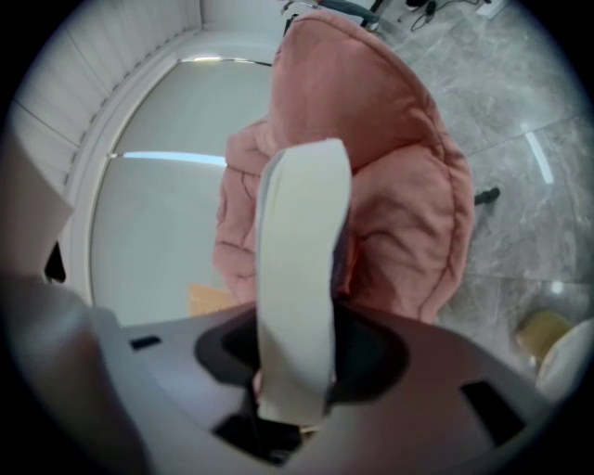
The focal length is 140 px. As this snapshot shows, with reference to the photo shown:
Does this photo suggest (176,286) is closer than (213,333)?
No

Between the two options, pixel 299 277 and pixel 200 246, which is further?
pixel 200 246

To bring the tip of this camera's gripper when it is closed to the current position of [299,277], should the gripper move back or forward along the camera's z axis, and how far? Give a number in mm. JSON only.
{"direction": "back", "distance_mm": 29}

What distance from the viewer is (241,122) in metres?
0.981

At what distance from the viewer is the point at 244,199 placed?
55.9 cm

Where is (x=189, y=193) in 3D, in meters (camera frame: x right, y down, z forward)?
(-0.846, -0.310, 0.883)

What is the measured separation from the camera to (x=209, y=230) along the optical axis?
0.923 metres

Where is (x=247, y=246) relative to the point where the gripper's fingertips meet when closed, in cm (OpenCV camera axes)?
(-22.8, 0.2, 48.7)

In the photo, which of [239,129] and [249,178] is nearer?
[249,178]

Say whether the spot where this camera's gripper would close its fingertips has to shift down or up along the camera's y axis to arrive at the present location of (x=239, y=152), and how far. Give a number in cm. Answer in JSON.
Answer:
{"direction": "up", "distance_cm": 35.2}

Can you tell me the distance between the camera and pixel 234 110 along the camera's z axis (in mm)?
964

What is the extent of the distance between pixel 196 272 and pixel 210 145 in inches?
40.22

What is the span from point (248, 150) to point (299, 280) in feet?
1.607

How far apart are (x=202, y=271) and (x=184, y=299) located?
0.303m

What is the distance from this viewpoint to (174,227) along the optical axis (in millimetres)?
851

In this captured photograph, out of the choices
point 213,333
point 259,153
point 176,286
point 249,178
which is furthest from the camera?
point 176,286

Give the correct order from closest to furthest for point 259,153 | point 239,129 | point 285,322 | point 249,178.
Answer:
point 285,322 → point 259,153 → point 249,178 → point 239,129

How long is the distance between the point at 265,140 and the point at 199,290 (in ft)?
2.751

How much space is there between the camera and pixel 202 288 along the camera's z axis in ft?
2.225

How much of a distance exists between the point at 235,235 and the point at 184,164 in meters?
0.895

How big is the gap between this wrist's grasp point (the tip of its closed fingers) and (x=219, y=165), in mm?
1197

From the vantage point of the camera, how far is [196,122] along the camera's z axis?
0.875m

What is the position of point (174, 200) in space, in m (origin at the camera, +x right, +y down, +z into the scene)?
(-0.979, -0.256, 0.848)

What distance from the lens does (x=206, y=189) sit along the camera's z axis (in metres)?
0.917

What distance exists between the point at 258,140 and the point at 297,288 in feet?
1.402

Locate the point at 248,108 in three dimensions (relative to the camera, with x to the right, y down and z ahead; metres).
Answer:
(-0.487, -1.179, 0.996)

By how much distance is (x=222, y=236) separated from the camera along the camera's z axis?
0.627 meters
